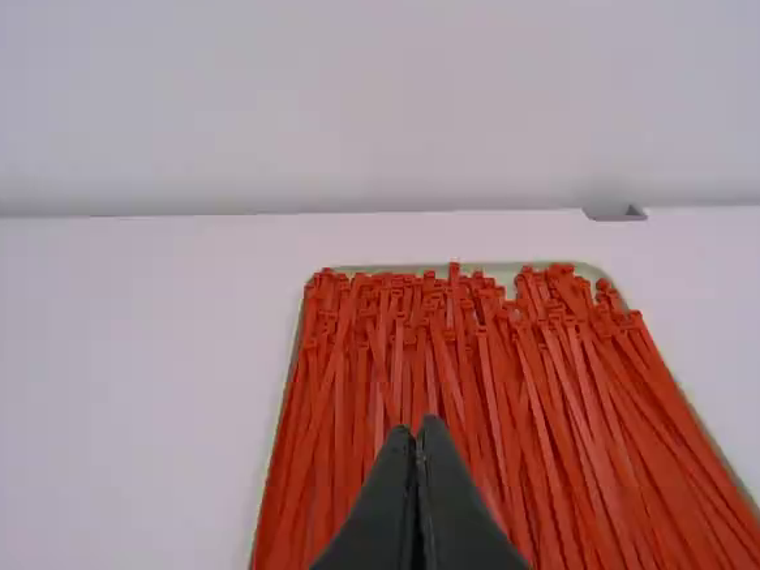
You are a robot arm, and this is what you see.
the rectangular tray at (579,266) offset left or right of the jaws: 14.9 cm to the right
end effector advance needed to reach the rectangular tray at (579,266): 34.0 cm
